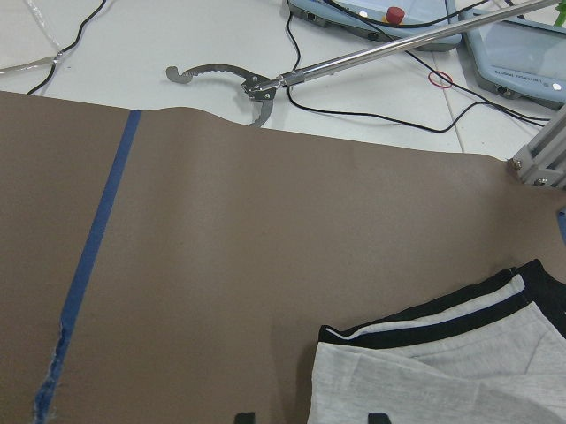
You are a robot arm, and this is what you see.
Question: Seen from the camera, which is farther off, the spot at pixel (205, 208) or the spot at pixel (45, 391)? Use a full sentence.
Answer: Ranking the spot at pixel (205, 208) and the spot at pixel (45, 391) by depth, the farther comes out as the spot at pixel (205, 208).

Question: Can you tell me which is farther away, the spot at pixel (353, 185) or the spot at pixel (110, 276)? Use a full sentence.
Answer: Of the spot at pixel (353, 185) and the spot at pixel (110, 276), the one farther from the camera is the spot at pixel (353, 185).

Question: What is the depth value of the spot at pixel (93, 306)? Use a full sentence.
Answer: Along the camera's viewing axis, the spot at pixel (93, 306) is 26.7 centimeters out.

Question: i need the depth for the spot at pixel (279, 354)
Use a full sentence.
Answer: The estimated depth of the spot at pixel (279, 354) from the camera is 27.0 centimeters.

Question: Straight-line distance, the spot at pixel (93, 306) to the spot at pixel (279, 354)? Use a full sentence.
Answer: Taking depth into account, the spot at pixel (93, 306) and the spot at pixel (279, 354) are 12.5 centimeters apart.

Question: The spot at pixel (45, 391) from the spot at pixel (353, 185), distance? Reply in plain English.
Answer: Straight-line distance, the spot at pixel (45, 391) to the spot at pixel (353, 185): 27.0 centimeters.

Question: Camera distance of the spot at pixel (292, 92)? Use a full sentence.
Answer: The distance from the camera to the spot at pixel (292, 92) is 59.2 centimeters.

